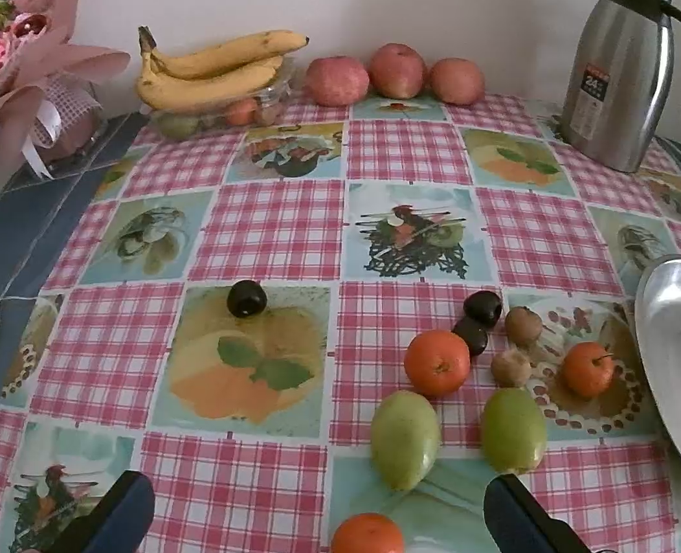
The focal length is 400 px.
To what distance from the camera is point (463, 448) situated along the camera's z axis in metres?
0.214

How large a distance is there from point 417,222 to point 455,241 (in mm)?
38

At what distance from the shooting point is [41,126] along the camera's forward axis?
369 mm

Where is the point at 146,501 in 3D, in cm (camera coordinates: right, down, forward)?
(-5.2, 5.8, 8.5)

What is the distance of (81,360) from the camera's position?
0.865 feet

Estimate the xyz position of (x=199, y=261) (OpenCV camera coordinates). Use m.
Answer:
(-0.118, -0.015, 0.321)

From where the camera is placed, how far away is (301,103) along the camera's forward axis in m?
0.507

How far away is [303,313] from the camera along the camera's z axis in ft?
0.925

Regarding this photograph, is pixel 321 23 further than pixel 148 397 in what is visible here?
Yes

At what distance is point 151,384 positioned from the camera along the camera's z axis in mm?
249

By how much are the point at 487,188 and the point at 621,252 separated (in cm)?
14.9

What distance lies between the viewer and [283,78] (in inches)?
17.35

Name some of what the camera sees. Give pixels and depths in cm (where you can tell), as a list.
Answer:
- steel jug [623,70]
- pink checked cloth [243,239]: 33.5 cm
- pink bouquet [4,57]

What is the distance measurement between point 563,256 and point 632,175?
24.5 cm

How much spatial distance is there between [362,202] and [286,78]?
0.209 metres

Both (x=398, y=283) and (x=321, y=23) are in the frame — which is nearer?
(x=398, y=283)

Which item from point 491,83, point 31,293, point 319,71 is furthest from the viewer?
point 491,83

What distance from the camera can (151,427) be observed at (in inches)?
8.98
